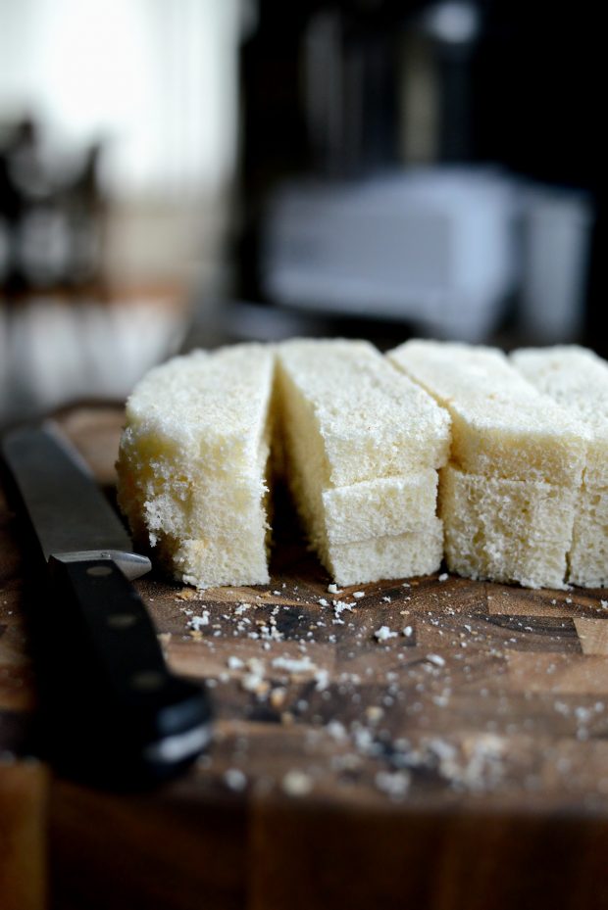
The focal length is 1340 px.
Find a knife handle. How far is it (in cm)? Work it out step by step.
Pixel: (115, 683)
Edges: (70, 561), (154, 781)
Span in pixels = √((154 - 70)² + (781 - 561)²) = 235 px
True span ≈ 6.5 cm
Depth = focal length × true span / span in pixels = 1340 × 6.5 / 235 = 37.1 cm
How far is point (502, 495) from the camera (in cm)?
47.9
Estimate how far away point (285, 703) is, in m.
0.402
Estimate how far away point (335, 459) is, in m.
0.473
